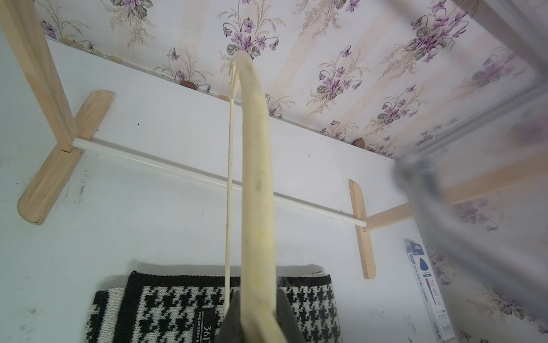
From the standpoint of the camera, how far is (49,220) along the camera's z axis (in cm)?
26.6

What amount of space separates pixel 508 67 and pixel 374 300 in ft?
1.94

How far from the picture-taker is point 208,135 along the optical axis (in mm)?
446

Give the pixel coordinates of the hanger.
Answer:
[253, 153]

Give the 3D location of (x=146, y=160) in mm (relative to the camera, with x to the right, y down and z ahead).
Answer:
(-217, -18, 354)

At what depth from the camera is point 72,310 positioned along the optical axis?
242 millimetres

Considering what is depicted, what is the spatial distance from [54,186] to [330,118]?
609 mm

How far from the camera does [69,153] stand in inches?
11.79

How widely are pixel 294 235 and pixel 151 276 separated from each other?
0.26 meters

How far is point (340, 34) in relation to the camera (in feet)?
1.50

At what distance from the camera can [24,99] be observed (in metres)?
0.31

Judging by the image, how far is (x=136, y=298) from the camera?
25.8 centimetres

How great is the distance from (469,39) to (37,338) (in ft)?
2.76

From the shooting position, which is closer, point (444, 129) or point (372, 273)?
point (372, 273)

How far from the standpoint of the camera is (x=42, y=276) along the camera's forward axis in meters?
0.24

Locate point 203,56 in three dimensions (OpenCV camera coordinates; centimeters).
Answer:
(-15.3, -23.1, 46.1)

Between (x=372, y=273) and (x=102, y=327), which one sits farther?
(x=372, y=273)
